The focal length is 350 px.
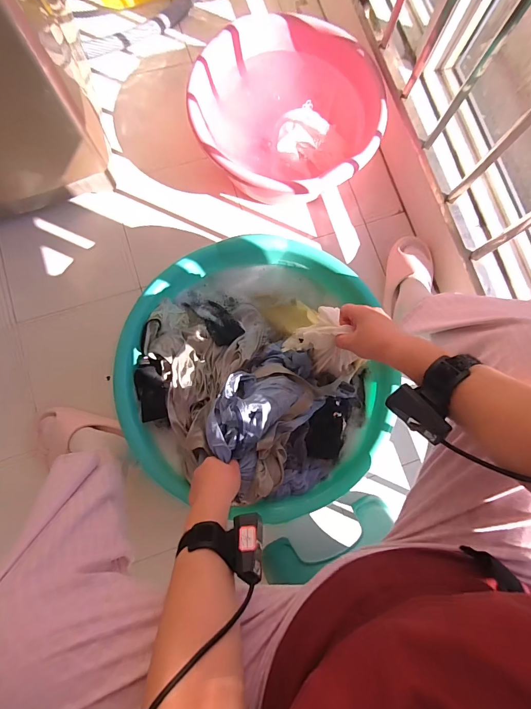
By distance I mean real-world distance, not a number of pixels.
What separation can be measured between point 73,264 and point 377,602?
2.995 feet

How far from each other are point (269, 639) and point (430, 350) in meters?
0.381

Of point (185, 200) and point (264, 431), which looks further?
point (185, 200)

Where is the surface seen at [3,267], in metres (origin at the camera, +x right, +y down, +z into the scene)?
(-0.642, -0.214, 0.868)

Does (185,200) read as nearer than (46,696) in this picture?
No

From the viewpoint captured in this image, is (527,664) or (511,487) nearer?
(527,664)

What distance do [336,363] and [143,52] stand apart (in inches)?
40.45

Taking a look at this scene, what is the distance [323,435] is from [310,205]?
0.603m

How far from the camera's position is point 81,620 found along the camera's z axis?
0.372 metres

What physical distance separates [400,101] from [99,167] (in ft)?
2.239

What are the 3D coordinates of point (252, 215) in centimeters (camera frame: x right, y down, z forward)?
(-3.3, -35.5, 89.2)

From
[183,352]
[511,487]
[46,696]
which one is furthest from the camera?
[183,352]

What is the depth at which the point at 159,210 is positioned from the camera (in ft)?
2.949

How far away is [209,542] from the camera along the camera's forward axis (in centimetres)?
41.0

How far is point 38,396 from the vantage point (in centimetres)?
83.6

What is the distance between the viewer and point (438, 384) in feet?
1.255

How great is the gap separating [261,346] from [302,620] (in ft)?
1.467

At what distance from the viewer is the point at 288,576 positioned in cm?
66.8

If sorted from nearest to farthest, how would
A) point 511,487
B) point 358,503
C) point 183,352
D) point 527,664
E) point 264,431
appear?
point 527,664
point 511,487
point 264,431
point 183,352
point 358,503

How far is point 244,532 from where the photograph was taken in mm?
420

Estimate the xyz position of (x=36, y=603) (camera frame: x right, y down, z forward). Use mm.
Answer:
(-237, 258, 374)

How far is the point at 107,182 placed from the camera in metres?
0.851

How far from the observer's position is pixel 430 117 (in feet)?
2.552
